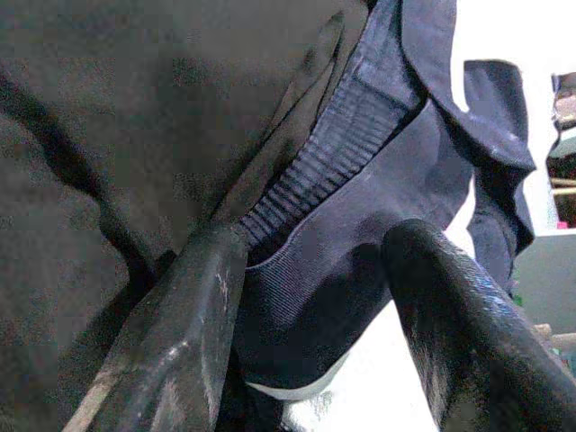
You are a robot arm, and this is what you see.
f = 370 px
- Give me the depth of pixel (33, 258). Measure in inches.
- about 3.2 in
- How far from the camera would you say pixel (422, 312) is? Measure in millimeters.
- about 78 mm
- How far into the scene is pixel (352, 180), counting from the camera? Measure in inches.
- about 4.6 in
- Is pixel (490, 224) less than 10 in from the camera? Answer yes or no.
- yes
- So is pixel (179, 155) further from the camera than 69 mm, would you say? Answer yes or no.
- yes
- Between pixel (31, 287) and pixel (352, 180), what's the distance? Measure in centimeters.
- about 8.9 cm
